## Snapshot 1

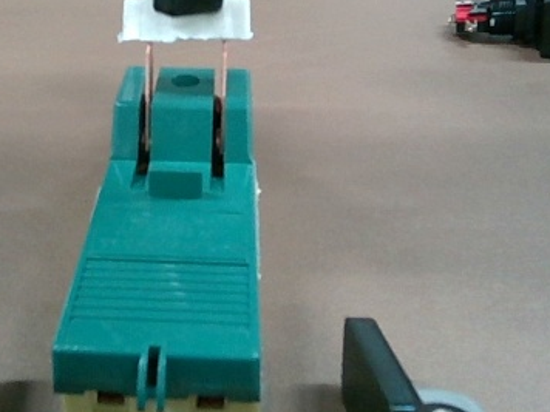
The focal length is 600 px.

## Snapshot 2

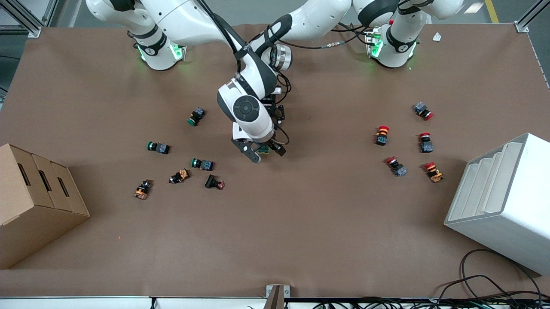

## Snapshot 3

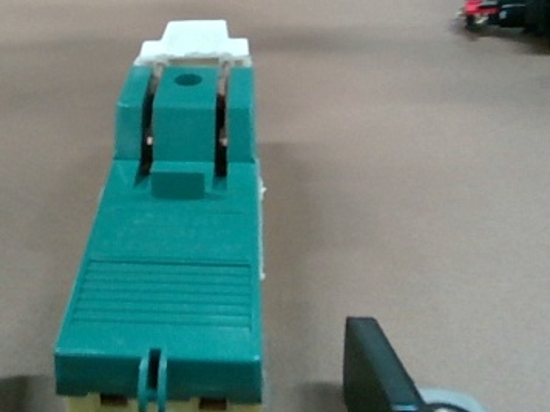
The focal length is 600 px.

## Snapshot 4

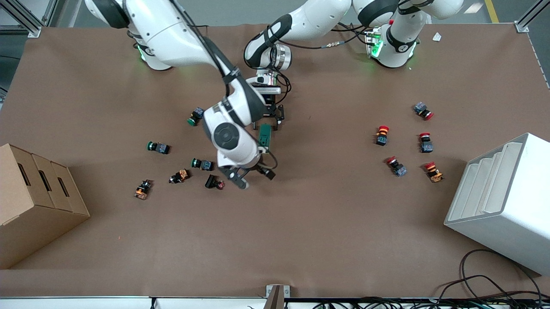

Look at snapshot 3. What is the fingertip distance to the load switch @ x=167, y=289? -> Around 0.038 m.
